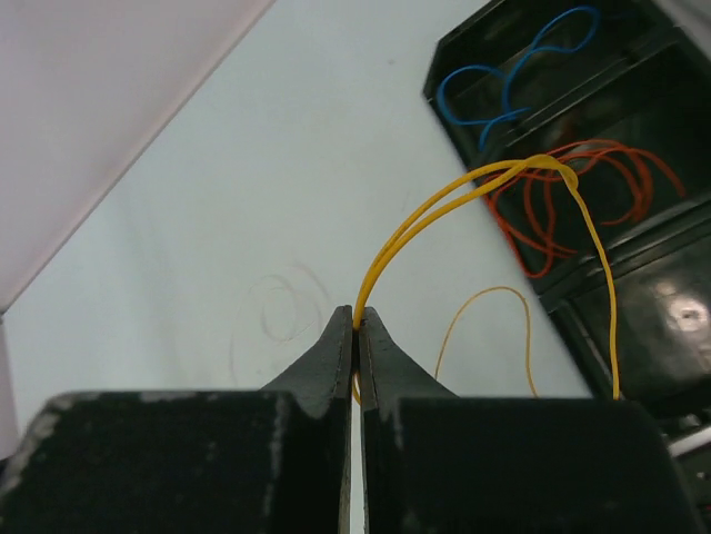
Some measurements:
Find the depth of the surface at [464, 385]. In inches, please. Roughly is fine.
About 16 inches from the camera.
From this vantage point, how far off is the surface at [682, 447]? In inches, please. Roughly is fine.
The depth is 13 inches.
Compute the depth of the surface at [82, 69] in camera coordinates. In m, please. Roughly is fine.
The depth is 0.62 meters.
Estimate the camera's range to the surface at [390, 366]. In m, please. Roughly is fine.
Around 0.09 meters.
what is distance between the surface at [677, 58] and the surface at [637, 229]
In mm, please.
My estimate is 129 millimeters.
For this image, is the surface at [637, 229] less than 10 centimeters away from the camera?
No
